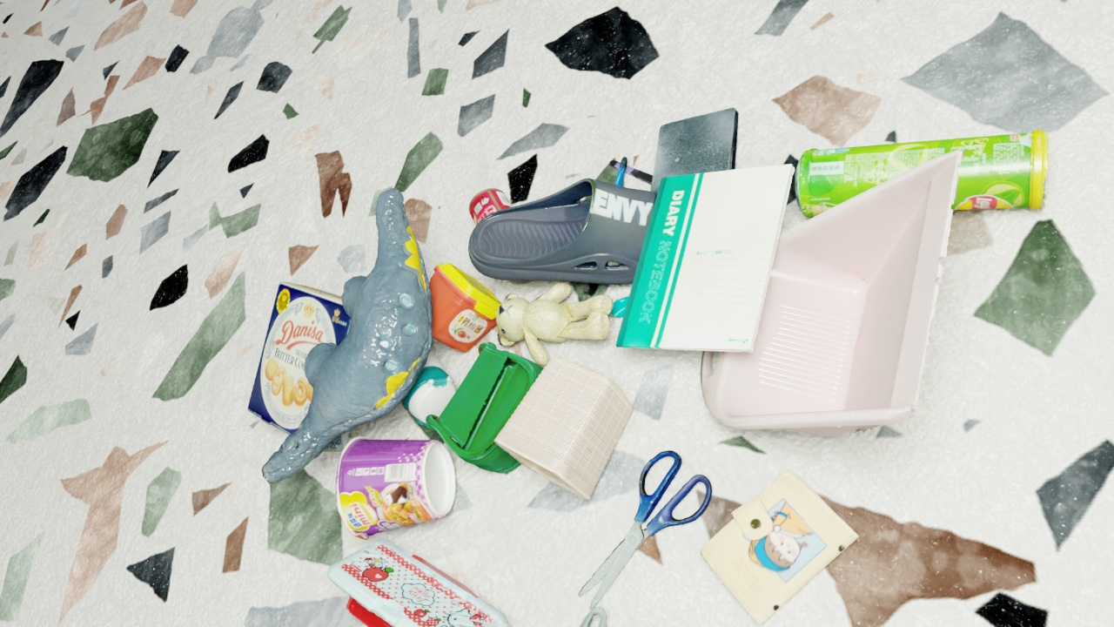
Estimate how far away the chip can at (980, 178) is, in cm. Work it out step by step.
Edge pixels: (795, 178), (1046, 169)
Real span across the line of sight ≈ 24.4 cm
Span in the image = √((1046 − 795)² + (178 − 169)²) = 251 px
Focal length ≈ 800 px
Depth = focal length × real span / span in the image = 800 × 24.4 / 251 = 77.8 cm
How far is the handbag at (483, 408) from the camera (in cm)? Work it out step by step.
Edge pixels: (514, 354), (465, 461)
Real span across the line of sight ≈ 13.0 cm
Span in the image = √((514 − 465)² + (461 − 354)²) = 118 px
Depth = focal length × real span / span in the image = 800 × 13.0 / 118 = 88.1 cm
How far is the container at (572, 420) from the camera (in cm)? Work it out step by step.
Edge pixels: (598, 373), (539, 474)
Real span across the line of sight ≈ 12.0 cm
Span in the image = √((598 − 539)² + (474 − 373)²) = 117 px
Depth = focal length × real span / span in the image = 800 × 12.0 / 117 = 82.1 cm
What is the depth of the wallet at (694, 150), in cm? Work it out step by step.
Edge pixels: (651, 189), (736, 111)
Real span across the line of sight ≈ 13.6 cm
Span in the image = √((736 − 651)² + (189 − 111)²) = 115 px
Depth = focal length × real span / span in the image = 800 × 13.6 / 115 = 94.6 cm
